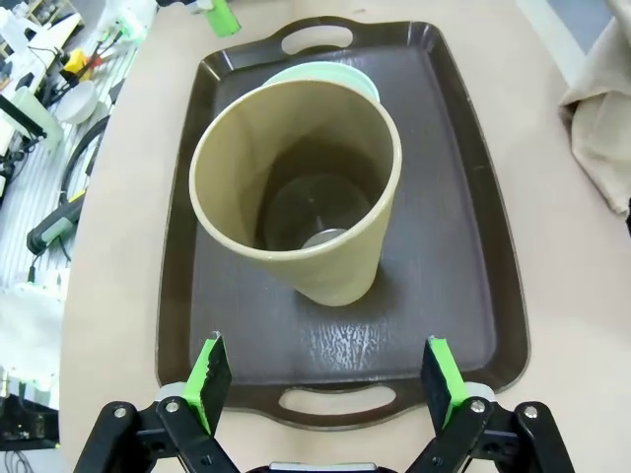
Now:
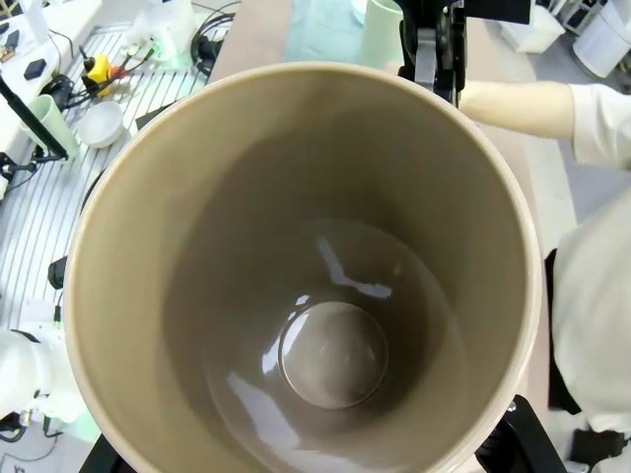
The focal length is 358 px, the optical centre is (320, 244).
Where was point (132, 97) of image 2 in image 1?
[108, 76]
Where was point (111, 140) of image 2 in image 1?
[89, 114]
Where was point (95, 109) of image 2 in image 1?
[72, 92]
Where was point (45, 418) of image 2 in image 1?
[21, 386]
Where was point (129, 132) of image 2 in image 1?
[105, 104]
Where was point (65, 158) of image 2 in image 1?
[43, 136]
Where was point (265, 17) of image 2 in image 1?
out of view
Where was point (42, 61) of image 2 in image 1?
[30, 75]
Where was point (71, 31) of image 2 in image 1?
[55, 45]
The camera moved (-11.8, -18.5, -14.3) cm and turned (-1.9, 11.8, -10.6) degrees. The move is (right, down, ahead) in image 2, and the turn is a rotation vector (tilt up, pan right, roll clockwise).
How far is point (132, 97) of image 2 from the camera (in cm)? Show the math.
In image 1: (108, 76)
Lens distortion: too large to triangulate
Depth ≈ 71.7 cm
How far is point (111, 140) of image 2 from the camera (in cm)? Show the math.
In image 1: (89, 114)
Lens distortion: too large to triangulate
Depth ≈ 64.4 cm
